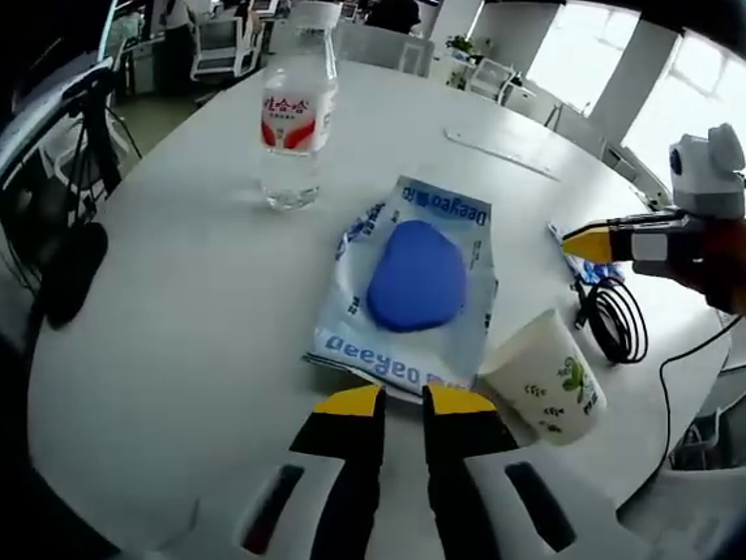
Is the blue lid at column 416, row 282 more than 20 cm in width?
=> No.
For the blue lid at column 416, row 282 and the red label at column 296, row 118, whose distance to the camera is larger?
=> The blue lid.
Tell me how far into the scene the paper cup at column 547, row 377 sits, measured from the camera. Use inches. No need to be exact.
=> 5 in.
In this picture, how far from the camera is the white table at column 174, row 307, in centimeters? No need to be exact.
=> 14 cm.
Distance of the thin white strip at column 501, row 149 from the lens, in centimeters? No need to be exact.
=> 51 cm.
